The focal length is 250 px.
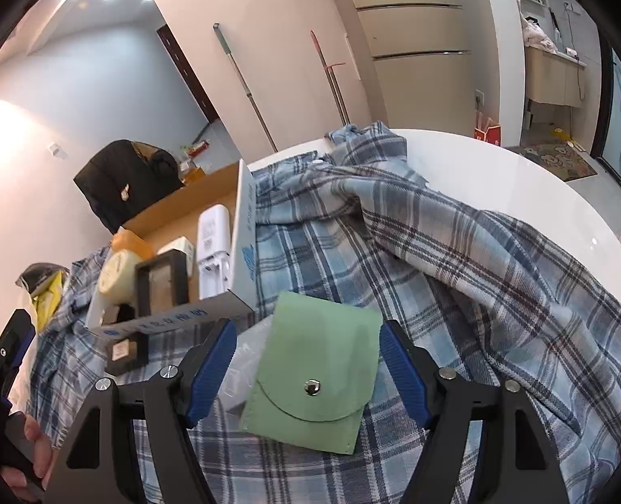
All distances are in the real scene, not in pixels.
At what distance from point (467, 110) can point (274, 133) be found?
1206 millimetres

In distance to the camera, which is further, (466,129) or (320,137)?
(320,137)

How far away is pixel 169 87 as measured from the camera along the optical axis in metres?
2.641

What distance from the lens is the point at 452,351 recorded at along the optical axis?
129 mm

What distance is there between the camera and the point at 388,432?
0.112m

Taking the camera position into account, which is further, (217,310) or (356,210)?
(356,210)

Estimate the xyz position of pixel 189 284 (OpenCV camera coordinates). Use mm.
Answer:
(-129, 34, 241)

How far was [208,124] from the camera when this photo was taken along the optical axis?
365.4 centimetres

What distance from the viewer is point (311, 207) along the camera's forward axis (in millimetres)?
233

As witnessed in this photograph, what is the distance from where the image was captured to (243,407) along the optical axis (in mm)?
135

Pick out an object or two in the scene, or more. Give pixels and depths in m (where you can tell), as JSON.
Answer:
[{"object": "green snap pouch", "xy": [315, 376], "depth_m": 0.131}, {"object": "plaid shirt", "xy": [448, 246], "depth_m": 0.142}, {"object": "white round table", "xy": [488, 167], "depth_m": 0.216}, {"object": "clear plastic packet", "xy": [241, 376]}, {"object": "cardboard box", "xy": [241, 230], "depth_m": 0.209}, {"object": "white remote", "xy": [214, 240], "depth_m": 0.241}]

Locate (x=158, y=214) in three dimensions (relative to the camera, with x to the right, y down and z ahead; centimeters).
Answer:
(-22.3, -5.7, 31.3)

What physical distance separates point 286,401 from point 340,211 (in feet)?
0.511

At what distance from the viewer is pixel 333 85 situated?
42.93 inches

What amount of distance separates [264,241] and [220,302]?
0.283ft

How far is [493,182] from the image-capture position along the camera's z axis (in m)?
0.202

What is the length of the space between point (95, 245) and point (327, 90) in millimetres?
2038

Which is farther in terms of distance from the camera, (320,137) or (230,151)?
(230,151)
